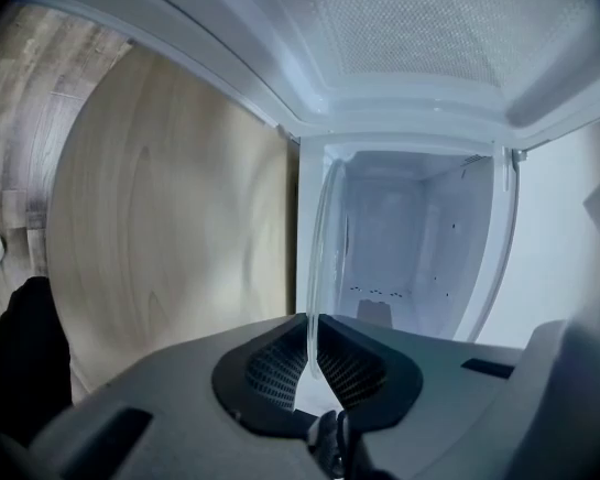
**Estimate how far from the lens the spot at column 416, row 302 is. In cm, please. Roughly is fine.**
31

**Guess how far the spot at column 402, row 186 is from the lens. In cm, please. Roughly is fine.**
34

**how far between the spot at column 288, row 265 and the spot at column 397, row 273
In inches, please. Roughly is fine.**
12

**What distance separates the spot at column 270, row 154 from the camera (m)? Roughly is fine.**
0.15

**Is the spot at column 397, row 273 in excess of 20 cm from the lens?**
Yep

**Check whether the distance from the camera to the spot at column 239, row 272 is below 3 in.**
Nope

